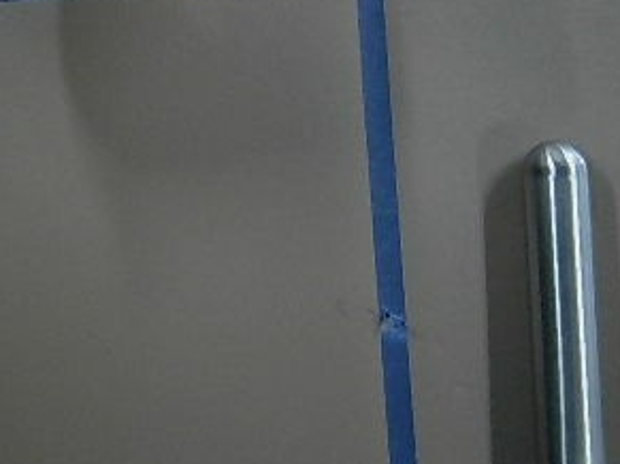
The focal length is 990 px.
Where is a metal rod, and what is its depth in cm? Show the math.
Position in the image: (559, 171)
Opposite edges: (544, 372), (597, 369)
Apparent size = √((597 - 544)² + (372 - 369)²) = 53 px
Actual size ≈ 1.8 cm
Depth = focal length · actual size / apparent size = 990 · 1.8 / 53 = 33.6 cm
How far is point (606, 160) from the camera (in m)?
0.36
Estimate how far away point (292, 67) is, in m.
0.37
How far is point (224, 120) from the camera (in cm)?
36.7
